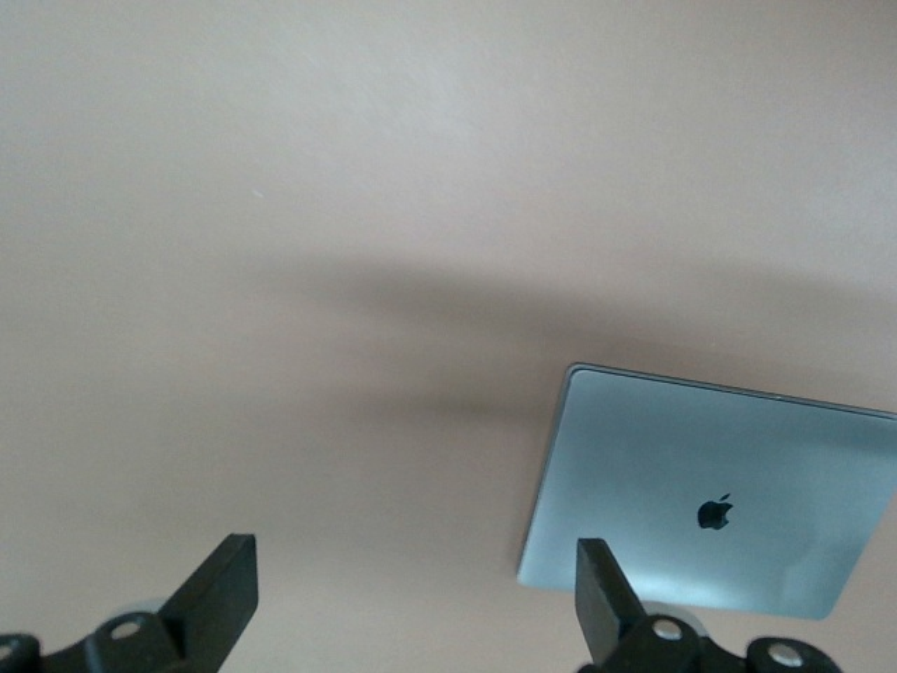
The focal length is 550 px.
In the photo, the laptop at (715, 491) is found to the right of the gripper.
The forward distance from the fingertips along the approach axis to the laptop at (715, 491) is 297 millimetres.
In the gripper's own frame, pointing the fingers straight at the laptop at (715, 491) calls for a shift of 237 millimetres to the right and 93 millimetres down.
